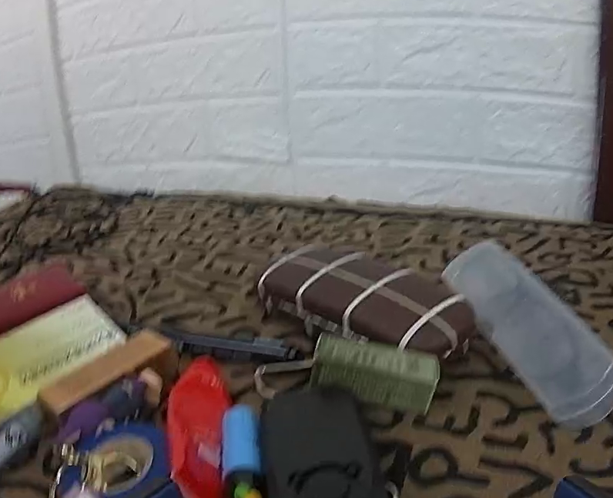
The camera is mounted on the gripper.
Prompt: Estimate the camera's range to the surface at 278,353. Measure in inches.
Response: 13.1 inches.

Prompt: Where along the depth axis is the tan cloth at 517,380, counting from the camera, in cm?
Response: 29.4 centimetres.

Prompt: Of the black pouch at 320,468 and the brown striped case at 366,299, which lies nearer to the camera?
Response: The black pouch.

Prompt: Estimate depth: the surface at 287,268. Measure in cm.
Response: 37.7 centimetres.

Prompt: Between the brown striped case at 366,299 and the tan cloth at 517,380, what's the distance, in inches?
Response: 3.8 inches.

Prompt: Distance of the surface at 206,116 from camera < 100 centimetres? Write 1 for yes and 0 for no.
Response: 1

